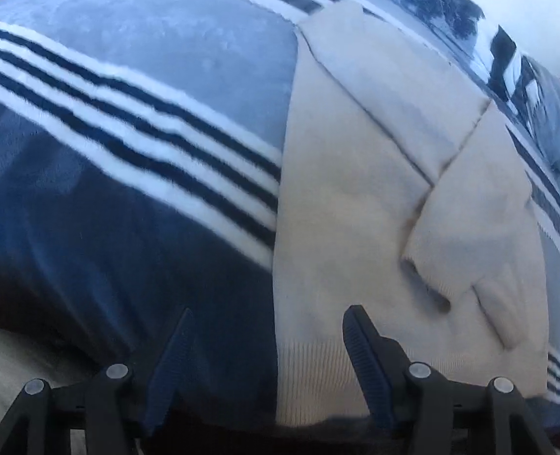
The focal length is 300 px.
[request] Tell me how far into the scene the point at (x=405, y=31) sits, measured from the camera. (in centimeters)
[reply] Maybe 53.8 centimeters.
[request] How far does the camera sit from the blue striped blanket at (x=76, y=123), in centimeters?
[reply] I'd estimate 14.8 centimeters.
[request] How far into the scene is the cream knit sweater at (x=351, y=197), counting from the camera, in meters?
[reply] Somewhere near 0.205 meters.
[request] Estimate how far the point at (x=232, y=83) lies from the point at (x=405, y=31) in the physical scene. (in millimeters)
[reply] About 568 millimeters.
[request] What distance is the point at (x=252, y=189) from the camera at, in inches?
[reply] 7.0 inches from the camera.
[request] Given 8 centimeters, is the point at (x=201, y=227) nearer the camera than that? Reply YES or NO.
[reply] NO
